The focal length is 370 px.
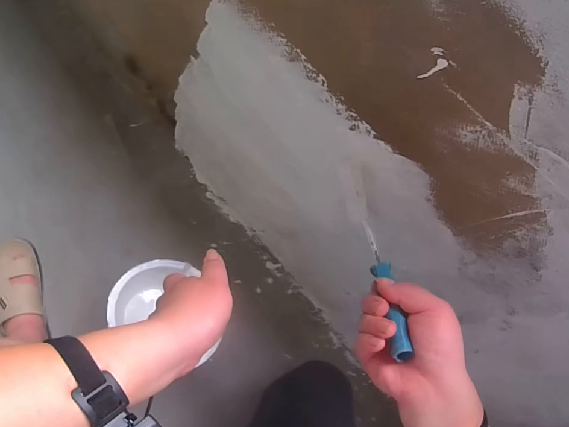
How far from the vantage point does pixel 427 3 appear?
11.51 inches

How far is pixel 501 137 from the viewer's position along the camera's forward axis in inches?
13.13

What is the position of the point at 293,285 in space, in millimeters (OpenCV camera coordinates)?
(23, 173, 877)

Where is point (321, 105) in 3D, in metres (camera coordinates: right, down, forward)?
(0.050, -0.141, 0.472)

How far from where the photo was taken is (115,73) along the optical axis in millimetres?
752

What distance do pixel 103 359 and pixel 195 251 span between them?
592 millimetres

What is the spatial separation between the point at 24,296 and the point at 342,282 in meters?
0.62

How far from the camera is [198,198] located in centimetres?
83.4

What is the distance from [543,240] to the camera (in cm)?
36.6

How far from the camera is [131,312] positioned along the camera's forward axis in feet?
1.59

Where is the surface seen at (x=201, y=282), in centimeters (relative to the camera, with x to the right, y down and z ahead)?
(-7.6, 6.5, 33.6)

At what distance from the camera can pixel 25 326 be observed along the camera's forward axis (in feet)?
1.81

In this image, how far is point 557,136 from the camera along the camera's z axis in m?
0.29

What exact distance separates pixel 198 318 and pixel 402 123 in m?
0.31

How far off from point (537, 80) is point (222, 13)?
41.9 centimetres

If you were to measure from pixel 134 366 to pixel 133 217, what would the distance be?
573 millimetres

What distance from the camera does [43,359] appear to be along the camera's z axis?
0.20 m

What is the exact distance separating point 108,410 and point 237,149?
0.53 meters
